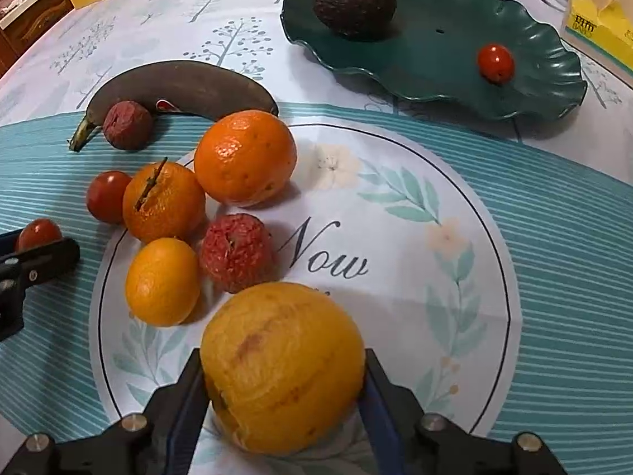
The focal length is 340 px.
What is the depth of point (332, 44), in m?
0.196
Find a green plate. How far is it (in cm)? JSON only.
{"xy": [441, 25], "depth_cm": 20.4}
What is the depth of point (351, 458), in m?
0.113
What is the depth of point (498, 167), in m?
0.152
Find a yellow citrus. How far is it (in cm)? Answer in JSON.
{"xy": [282, 355], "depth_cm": 8.9}
